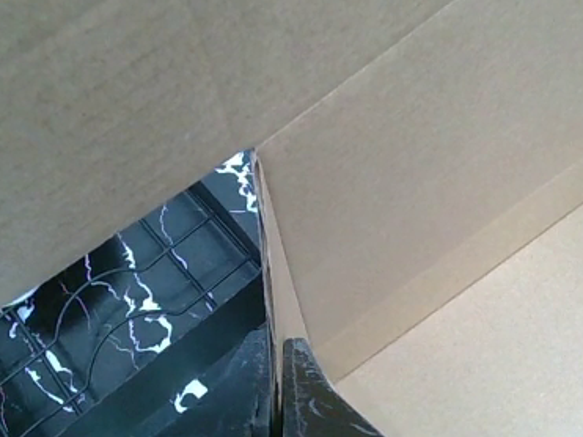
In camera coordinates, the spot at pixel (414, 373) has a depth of 312 millimetres.
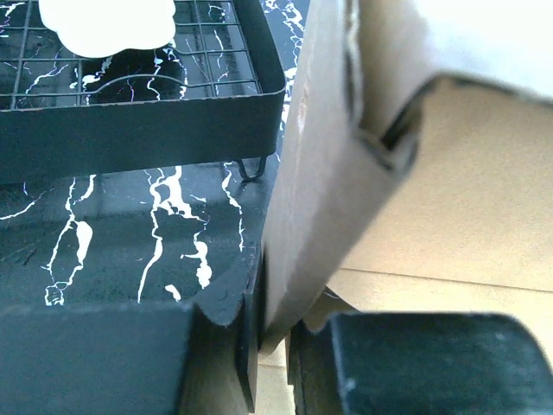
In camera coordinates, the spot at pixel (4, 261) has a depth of 184 millimetres.
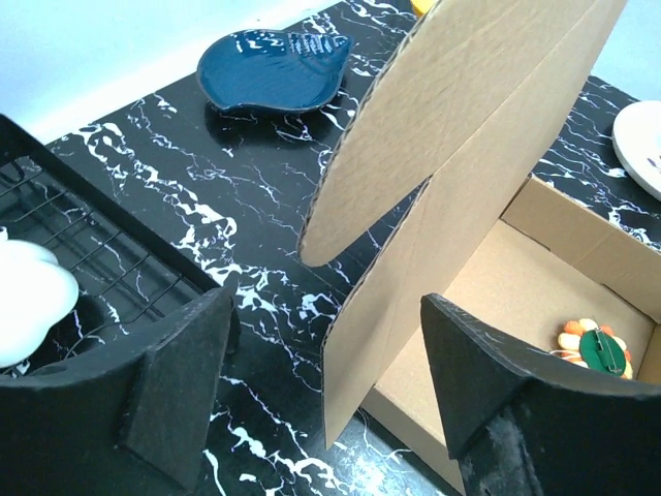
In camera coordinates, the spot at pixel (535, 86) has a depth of 170 millimetres.
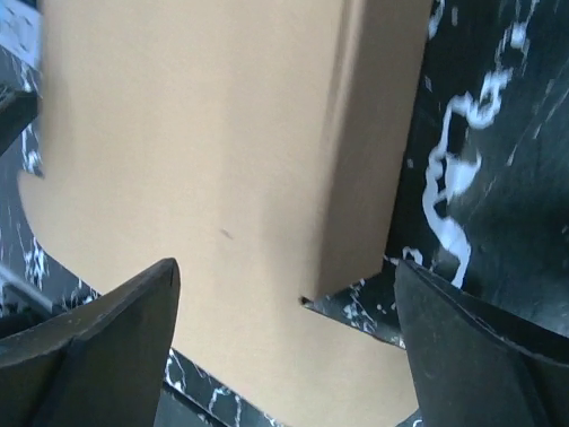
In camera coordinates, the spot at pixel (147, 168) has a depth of 240 millimetres.
